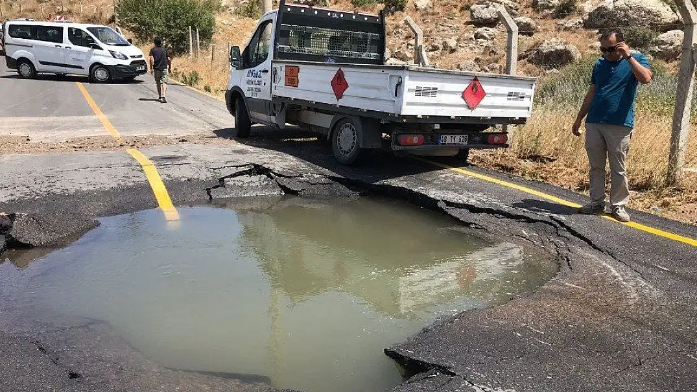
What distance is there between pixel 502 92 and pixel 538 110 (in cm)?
323

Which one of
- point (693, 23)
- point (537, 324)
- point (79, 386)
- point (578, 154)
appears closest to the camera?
point (79, 386)

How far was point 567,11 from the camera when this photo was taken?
1313 inches

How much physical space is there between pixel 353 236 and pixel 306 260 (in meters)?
0.81

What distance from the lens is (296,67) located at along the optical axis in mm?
8696

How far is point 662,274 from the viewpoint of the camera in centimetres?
440

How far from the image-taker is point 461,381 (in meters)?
2.95

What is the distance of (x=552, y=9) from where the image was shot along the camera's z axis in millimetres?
33768

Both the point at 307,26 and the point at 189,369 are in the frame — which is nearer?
the point at 189,369

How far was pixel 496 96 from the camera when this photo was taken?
7466mm

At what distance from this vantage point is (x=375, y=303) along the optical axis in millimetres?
4204

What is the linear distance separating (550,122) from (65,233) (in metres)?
7.44

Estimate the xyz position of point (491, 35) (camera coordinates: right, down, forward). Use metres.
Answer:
(8.15, -9.11, 32.08)

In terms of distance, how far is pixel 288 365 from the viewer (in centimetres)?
332

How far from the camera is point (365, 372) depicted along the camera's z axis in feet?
10.7

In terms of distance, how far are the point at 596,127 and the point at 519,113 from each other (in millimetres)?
2087

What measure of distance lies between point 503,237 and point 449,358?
2.66m

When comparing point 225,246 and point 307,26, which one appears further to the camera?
point 307,26

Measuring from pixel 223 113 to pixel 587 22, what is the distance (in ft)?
79.9

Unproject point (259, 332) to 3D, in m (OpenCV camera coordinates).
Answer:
(-0.58, 0.90, 3.71)

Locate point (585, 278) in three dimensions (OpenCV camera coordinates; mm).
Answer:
(1850, 647, 4389)

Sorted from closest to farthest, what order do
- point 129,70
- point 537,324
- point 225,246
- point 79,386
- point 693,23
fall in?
1. point 79,386
2. point 537,324
3. point 225,246
4. point 693,23
5. point 129,70

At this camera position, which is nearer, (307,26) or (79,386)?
(79,386)
